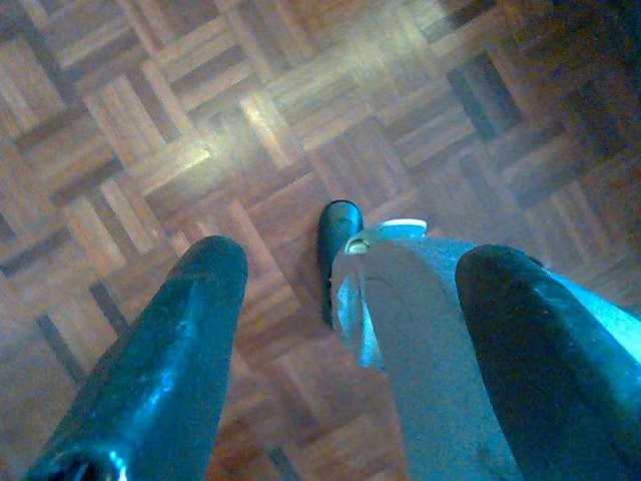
Query: please estimate depth for point (x=310, y=190)
Result: 631 millimetres
Query: Tell me how far into the scene point (x=575, y=271) sits, measured from the camera.
Result: 659 millimetres
Query: Could you estimate how far point (x=95, y=301) is from the camera?
Result: 628 millimetres
